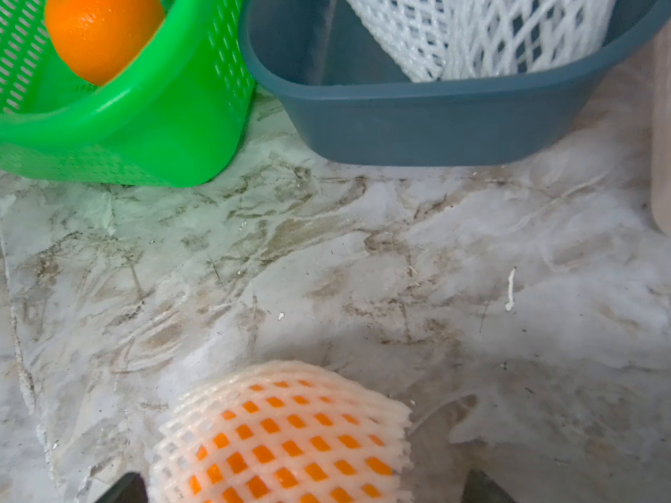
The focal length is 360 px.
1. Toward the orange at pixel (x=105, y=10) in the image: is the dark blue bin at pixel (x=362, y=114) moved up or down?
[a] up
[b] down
[a]
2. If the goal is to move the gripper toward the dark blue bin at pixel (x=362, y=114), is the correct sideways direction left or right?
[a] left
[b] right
[b]
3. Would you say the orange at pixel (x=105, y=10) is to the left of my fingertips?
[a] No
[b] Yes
[b]
